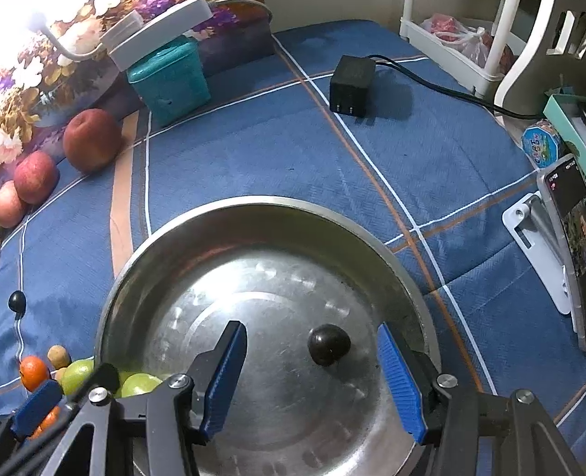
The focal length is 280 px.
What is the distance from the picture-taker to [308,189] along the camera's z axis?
227 millimetres

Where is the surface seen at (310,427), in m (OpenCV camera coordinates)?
(0.010, 0.125, 0.156)

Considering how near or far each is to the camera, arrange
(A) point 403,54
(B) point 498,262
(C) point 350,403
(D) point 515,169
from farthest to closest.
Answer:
1. (A) point 403,54
2. (D) point 515,169
3. (B) point 498,262
4. (C) point 350,403

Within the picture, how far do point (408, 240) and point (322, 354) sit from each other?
105 millimetres

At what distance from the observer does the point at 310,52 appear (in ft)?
1.092

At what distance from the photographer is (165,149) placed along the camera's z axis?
0.274m

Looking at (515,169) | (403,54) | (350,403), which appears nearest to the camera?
(350,403)

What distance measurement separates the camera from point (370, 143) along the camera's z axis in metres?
0.245

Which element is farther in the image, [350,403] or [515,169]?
[515,169]

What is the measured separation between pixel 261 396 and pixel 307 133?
0.228 meters

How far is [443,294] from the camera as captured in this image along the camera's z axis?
0.180 m

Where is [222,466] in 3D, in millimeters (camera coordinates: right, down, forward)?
(-54, 160, 147)

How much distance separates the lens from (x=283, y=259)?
0.205 m

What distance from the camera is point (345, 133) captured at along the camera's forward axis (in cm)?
25.4

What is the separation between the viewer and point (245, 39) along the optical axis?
30.9 cm

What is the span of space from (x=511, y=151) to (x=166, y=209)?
0.360 meters

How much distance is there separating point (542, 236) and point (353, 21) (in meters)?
0.446

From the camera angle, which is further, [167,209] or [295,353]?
[167,209]

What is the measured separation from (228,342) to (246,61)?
0.374 m

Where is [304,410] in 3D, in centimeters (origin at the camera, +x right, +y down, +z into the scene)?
(0.6, 11.4, 16.2)

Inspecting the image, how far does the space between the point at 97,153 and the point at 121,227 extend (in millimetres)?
111

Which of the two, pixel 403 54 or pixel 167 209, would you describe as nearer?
pixel 167 209

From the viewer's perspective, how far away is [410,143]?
24.2cm
